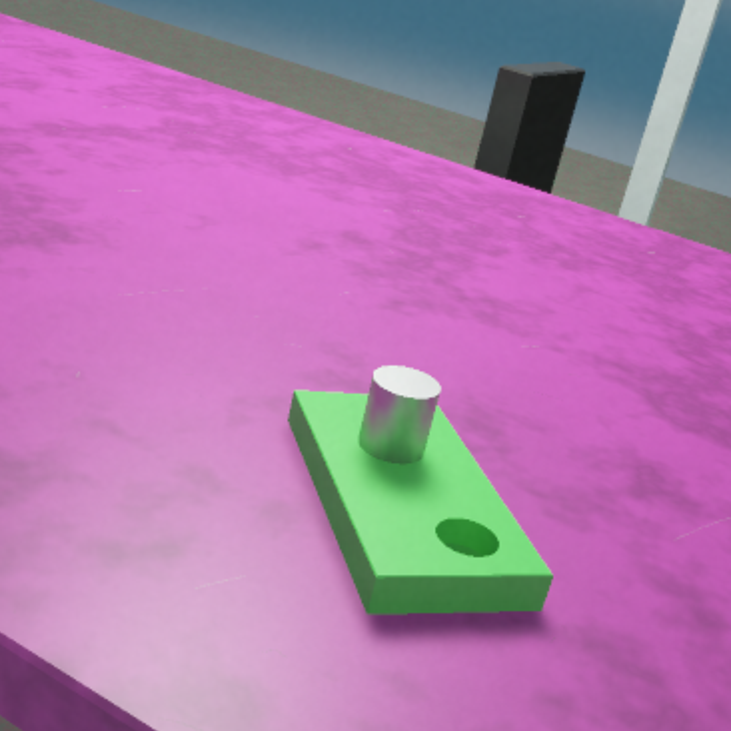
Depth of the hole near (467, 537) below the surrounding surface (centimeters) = 1.2
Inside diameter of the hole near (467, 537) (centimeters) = 2.4
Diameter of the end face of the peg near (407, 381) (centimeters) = 2.8
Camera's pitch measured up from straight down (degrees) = 66
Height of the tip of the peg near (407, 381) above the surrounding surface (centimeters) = 3.0
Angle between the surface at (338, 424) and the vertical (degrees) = 90
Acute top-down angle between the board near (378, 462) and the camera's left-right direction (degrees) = 74
